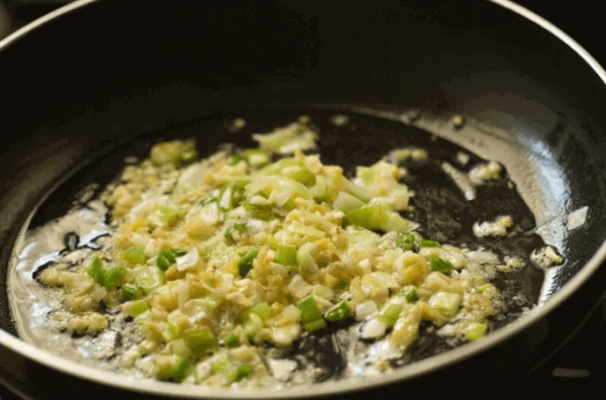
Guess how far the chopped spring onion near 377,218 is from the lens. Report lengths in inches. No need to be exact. Depth: 15 in.
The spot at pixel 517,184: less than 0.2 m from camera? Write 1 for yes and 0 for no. 0
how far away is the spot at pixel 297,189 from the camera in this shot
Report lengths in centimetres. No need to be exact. About 40 cm.
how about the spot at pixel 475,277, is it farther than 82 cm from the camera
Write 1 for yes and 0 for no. 0
